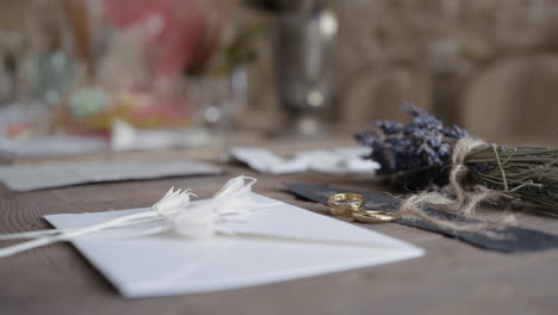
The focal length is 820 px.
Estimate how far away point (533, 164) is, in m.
0.41
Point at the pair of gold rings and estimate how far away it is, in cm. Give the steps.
Pixel: (357, 209)
Edge pixels: (328, 199), (398, 217)
Span in pixels = √((398 - 328)² + (217 - 199)²) = 72 px
Real span ≈ 3.5 cm
Depth = focal length · real span / span in pixels = 820 · 3.5 / 72 = 39.9 cm
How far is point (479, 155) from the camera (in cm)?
43.3
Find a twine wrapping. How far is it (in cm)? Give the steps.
Pixel: (456, 196)
Edge pixels: (405, 217), (500, 165)
Span in pixels = √((500 - 405)² + (217 - 165)²) = 108 px
Real span ≈ 5.4 cm
Depth = focal length · real span / span in pixels = 820 · 5.4 / 108 = 41.0 cm
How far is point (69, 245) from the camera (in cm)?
34.7
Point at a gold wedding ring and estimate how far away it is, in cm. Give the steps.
Pixel: (374, 216)
Edge pixels: (351, 214), (400, 217)
Span in pixels = √((400 - 351)² + (217 - 214)²) = 49 px
Real span ≈ 2.3 cm
Depth = focal length · real span / span in pixels = 820 · 2.3 / 49 = 38.5 cm
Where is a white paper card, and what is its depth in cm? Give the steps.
Pixel: (235, 254)
Edge pixels: (85, 254), (421, 251)
Span in pixels = √((421 - 85)² + (254 - 251)²) = 336 px
Real span ≈ 13.3 cm
Depth = focal length · real span / span in pixels = 820 · 13.3 / 336 = 32.5 cm
